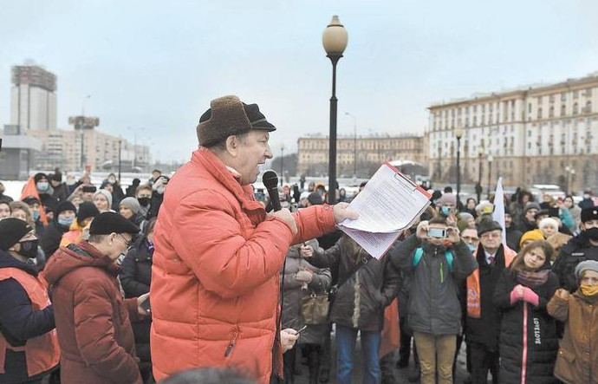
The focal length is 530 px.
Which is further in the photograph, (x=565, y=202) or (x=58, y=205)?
(x=565, y=202)

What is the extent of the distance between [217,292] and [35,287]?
232 centimetres

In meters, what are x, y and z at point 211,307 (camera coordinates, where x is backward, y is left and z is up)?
(-2.15, 0.36, -0.47)

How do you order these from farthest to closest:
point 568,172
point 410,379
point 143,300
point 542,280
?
point 568,172 > point 410,379 > point 542,280 > point 143,300

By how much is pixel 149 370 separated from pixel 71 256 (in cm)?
194

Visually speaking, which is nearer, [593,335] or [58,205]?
[593,335]

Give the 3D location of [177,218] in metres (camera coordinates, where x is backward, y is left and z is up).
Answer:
(-2.10, 0.48, -0.11)

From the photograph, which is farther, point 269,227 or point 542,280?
point 542,280

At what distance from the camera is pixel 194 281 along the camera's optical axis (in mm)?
2154

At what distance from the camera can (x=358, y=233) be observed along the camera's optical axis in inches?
106

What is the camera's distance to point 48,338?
3859 millimetres

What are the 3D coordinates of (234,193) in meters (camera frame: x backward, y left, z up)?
(-2.25, 0.28, -0.01)

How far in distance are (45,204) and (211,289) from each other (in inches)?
399

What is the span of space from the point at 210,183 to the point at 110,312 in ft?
5.34

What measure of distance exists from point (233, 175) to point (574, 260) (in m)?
4.83

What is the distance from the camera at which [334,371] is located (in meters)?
6.90

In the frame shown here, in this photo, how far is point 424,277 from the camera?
562 centimetres

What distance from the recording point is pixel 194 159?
2.34 meters

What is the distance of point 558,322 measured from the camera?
516 centimetres

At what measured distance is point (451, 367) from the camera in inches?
219

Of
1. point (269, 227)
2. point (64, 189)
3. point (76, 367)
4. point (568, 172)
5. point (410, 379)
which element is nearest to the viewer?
point (269, 227)

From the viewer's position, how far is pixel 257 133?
2359 mm

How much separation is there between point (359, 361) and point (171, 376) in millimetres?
6474
